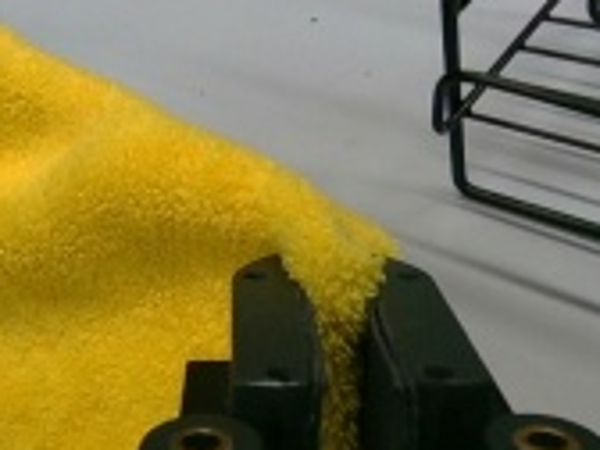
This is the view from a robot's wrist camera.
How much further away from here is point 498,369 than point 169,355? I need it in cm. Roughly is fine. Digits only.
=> 8
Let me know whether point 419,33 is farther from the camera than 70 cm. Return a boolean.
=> False
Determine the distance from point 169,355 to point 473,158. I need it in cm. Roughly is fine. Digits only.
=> 17
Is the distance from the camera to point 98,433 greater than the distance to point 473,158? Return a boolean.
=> False
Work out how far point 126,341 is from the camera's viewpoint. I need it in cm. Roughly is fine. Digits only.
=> 13
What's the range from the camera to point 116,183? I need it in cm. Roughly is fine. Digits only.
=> 13
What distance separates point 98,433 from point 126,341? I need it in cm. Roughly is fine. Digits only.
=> 2
